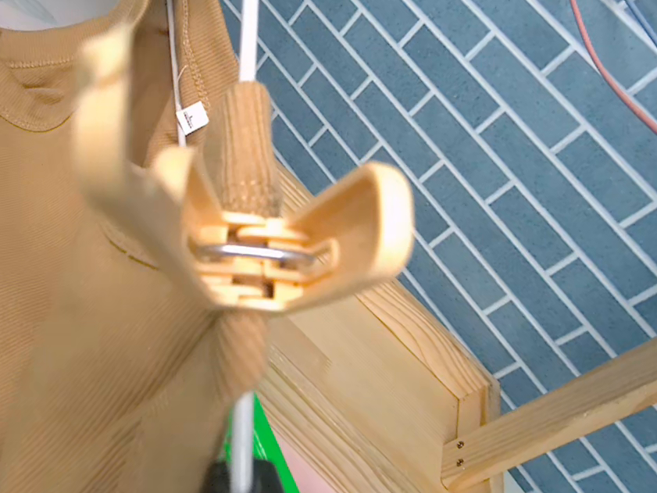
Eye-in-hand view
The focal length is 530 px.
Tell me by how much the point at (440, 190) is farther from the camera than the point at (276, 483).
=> About 562 mm.
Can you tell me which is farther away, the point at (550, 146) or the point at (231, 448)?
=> The point at (550, 146).
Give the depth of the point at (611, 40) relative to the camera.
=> About 546 mm.
